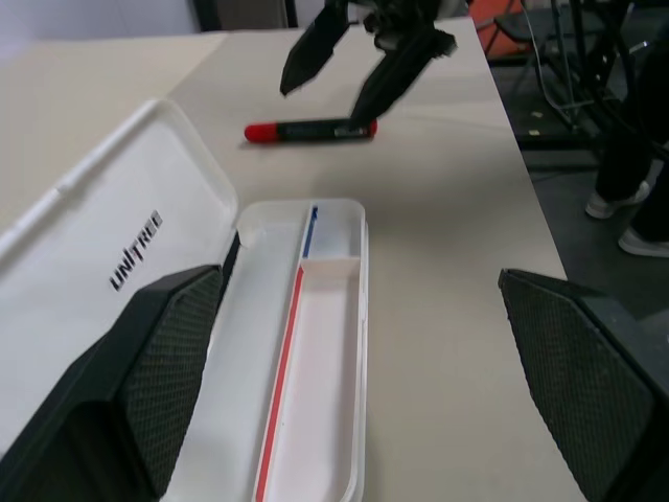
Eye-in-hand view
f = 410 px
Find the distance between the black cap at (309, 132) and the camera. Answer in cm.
Around 39.2 centimetres
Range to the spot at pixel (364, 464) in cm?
Around 17.5 centimetres
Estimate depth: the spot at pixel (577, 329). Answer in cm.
Around 7.0 centimetres
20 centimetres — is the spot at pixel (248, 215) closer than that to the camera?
Nope
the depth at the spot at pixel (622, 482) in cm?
Around 6.2 centimetres
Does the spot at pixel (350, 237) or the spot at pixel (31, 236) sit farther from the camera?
The spot at pixel (350, 237)
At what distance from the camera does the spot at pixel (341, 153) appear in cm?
Around 37.5 centimetres
